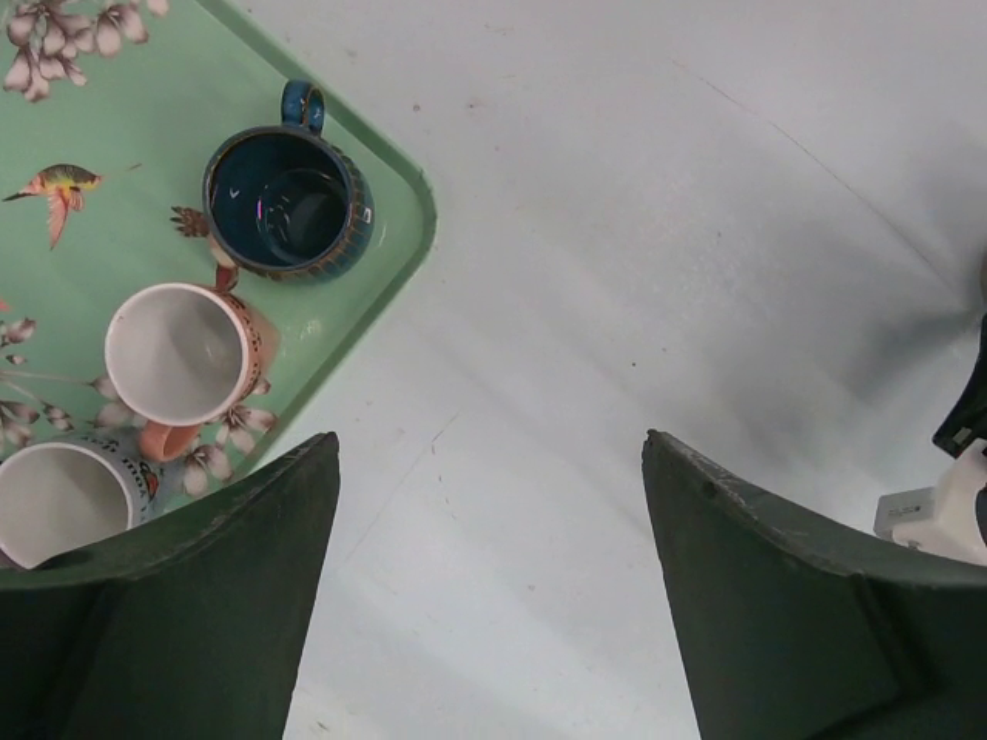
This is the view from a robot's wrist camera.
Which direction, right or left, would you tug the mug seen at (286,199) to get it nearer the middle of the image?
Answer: Right.
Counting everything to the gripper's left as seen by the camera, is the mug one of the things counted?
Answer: Yes.
